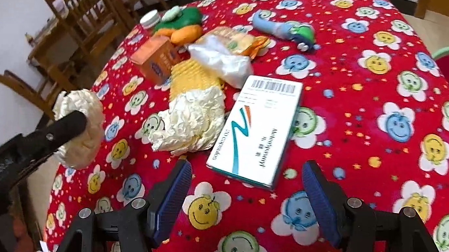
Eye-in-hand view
Prompt: Could you tell me whether the white capsule box @ (260, 132) would fit into a gap 10 centimetres wide?
Response: yes

Prompt: Which is the more distant of the red smiley-flower tablecloth @ (366, 115) and the orange carton @ (155, 61)?
Response: the orange carton

Prompt: If I'm looking through this camera, how far away is the yellow waffle sponge @ (193, 76)?
Response: roughly 21.2 centimetres

